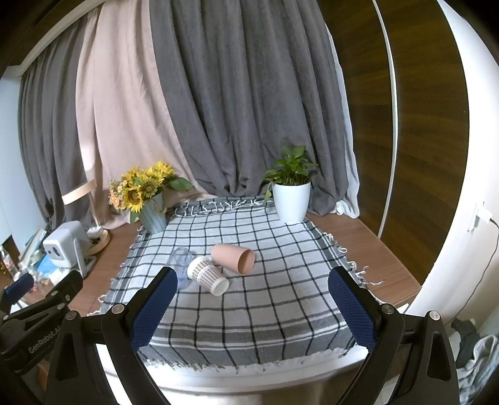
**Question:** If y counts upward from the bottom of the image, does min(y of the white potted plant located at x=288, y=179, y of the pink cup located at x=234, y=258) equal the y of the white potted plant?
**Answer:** no

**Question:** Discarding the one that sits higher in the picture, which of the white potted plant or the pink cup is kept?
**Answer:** the pink cup

